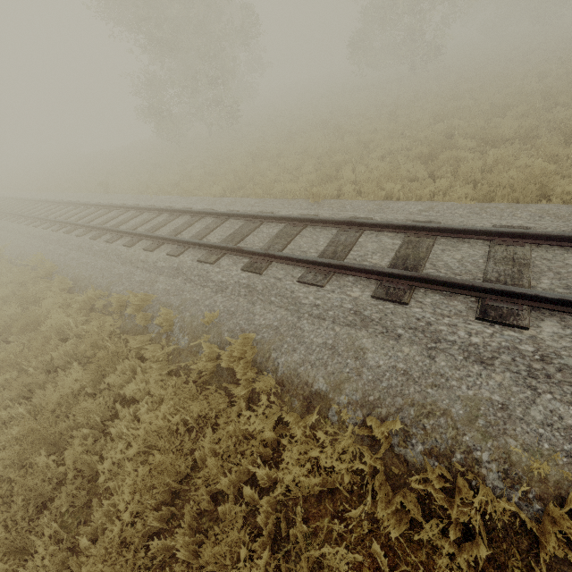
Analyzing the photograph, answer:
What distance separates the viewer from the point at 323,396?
378 centimetres

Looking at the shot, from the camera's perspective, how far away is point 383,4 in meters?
21.1

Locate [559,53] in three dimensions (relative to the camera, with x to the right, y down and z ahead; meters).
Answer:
(17.60, -14.96, 18.38)

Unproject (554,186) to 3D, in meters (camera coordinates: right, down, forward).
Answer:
(6.36, -2.36, 6.77)

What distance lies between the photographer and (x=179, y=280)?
653 cm

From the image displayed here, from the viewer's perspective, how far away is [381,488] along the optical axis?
9.68 ft

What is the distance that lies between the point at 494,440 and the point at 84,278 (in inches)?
362

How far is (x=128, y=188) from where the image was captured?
49.6ft

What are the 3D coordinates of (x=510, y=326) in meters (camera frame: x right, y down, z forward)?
(2.80, 0.51, 3.56)

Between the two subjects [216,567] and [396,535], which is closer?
[396,535]

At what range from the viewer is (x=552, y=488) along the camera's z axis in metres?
2.55

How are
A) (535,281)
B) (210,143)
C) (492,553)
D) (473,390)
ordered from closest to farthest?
1. (492,553)
2. (473,390)
3. (535,281)
4. (210,143)

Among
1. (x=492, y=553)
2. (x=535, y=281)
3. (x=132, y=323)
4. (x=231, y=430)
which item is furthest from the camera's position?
(x=132, y=323)

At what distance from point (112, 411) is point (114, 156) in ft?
99.1

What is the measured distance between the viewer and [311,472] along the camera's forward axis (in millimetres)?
3416

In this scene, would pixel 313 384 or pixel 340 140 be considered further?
pixel 340 140

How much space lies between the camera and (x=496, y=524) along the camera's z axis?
2627mm

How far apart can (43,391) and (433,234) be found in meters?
7.57

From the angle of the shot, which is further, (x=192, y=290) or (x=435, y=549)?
(x=192, y=290)

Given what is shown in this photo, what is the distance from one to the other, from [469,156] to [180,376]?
396 inches
